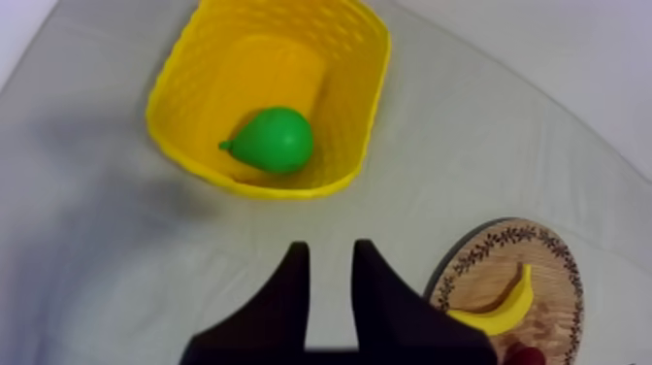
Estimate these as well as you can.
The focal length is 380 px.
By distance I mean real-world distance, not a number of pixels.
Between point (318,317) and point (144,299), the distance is 195 millimeters.
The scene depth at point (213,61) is 396 millimeters.
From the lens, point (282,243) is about 412 millimeters away.
